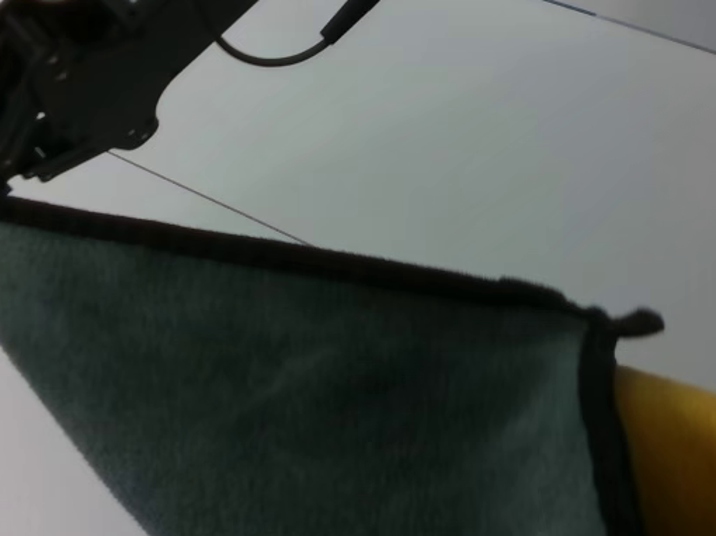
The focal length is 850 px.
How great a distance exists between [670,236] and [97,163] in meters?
0.460

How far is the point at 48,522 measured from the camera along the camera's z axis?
0.535m

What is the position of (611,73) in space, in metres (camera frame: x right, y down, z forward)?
(0.220, -0.170, 0.746)

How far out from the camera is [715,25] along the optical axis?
2.412 feet

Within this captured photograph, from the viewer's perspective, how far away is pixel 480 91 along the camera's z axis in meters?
0.744

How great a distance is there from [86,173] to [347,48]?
0.262 metres

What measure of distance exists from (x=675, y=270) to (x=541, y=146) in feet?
0.493

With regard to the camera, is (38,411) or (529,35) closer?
(38,411)

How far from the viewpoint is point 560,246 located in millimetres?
643

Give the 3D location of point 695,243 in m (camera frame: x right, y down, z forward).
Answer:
(0.248, -0.018, 0.636)

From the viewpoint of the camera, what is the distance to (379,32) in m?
0.799

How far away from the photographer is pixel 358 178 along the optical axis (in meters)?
0.695

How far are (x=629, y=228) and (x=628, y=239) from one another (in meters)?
0.011

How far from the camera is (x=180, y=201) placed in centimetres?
68.7

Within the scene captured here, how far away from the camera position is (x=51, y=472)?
21.83 inches

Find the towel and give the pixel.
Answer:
[289, 424]

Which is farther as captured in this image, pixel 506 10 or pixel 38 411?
pixel 506 10
